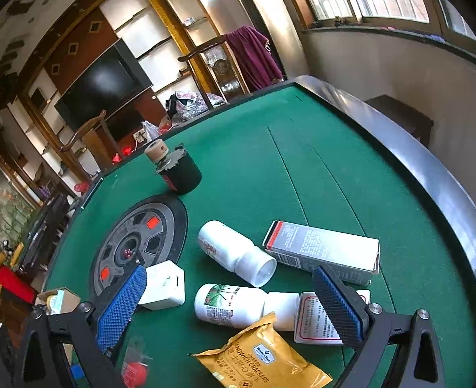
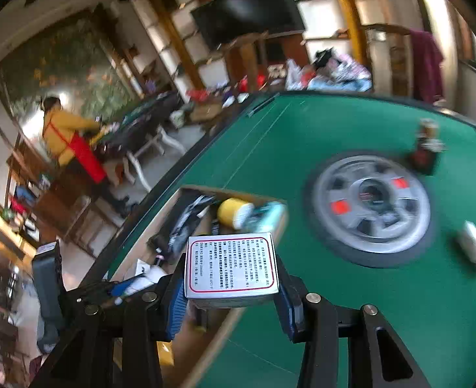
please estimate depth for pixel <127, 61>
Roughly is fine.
2384 mm
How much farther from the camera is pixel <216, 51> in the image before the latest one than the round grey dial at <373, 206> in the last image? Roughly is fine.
709 mm
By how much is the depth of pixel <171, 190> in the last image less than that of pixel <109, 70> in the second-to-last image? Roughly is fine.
1053 mm
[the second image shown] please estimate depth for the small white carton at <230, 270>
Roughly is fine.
95 mm
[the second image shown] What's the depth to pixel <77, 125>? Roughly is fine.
1217 mm
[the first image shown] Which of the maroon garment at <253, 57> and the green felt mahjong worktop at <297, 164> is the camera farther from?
the maroon garment
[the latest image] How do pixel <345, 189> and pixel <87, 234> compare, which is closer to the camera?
pixel <345, 189>
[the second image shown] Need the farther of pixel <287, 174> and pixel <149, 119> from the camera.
pixel <149, 119>
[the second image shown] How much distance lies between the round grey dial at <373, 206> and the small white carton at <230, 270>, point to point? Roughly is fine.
242 mm
